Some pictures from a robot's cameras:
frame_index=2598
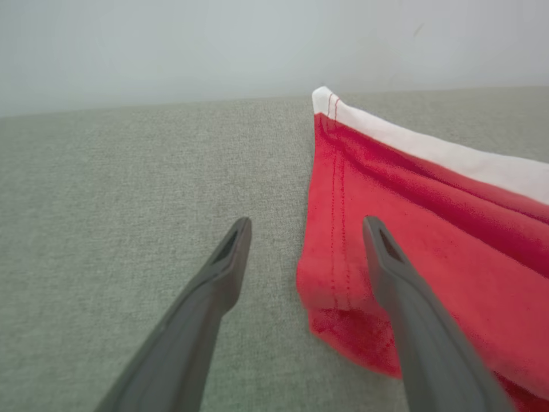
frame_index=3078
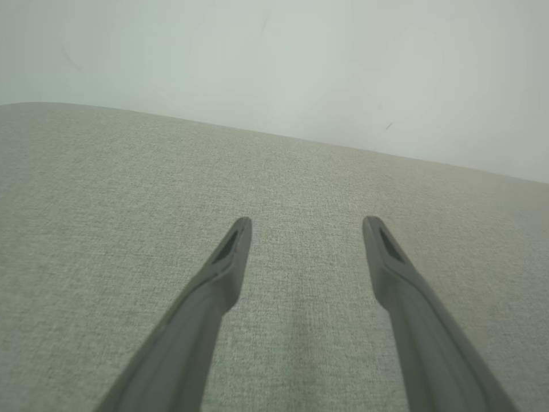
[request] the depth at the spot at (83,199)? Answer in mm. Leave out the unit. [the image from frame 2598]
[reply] 166
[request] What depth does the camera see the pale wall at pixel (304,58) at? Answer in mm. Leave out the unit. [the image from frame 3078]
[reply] 488
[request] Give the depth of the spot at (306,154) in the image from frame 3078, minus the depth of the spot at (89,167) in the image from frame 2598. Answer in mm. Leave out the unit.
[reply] 163
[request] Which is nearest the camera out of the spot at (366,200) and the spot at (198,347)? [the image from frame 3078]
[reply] spot at (198,347)
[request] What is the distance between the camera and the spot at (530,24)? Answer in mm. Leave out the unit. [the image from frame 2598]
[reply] 336
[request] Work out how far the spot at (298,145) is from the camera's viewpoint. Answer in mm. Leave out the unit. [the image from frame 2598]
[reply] 193
